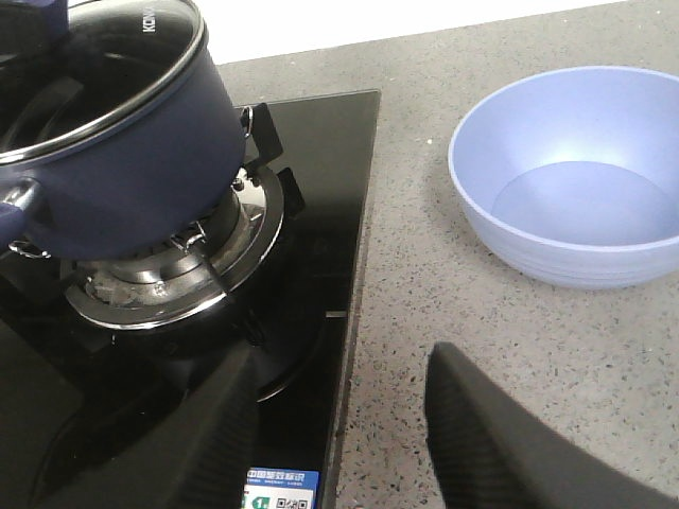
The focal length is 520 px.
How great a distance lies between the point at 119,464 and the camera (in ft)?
0.235

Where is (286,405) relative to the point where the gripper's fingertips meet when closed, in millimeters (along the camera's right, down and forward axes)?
(-33, 60, 176)

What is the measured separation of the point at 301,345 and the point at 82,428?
0.138 m

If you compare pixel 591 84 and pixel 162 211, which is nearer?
pixel 162 211

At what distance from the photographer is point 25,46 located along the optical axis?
0.929ft

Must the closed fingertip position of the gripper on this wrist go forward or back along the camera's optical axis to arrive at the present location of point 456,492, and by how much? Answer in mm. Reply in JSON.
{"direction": "back", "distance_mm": 21}

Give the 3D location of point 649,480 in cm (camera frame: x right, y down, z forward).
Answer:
(13.7, 10.6, 23.4)

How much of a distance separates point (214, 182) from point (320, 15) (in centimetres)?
31.7

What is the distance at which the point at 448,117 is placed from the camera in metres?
0.446

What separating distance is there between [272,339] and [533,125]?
219 millimetres

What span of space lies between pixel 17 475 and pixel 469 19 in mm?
547

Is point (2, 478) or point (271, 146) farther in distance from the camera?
point (271, 146)

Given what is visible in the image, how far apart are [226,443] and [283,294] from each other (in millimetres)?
261

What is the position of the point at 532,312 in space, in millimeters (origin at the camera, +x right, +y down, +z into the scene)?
(109, 40, 303)

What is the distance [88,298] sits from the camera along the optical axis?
0.373 metres

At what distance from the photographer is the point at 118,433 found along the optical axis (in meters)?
0.304

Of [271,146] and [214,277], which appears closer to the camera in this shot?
[214,277]

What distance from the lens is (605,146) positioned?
1.128 feet

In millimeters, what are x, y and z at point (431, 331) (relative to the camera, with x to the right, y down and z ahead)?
(52, 52, 310)

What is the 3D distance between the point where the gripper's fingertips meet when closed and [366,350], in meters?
0.197

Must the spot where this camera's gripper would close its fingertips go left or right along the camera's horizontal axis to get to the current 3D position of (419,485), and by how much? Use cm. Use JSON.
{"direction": "right", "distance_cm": 3.6}

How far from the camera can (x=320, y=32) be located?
1.869ft

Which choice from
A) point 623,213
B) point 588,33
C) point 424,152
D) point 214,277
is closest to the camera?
point 623,213

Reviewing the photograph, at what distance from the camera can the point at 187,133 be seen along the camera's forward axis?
0.293 metres

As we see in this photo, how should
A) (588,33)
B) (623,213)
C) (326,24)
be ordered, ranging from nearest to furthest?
(623,213), (588,33), (326,24)

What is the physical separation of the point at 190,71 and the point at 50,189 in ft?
0.313

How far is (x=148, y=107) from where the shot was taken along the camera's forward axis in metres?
0.266
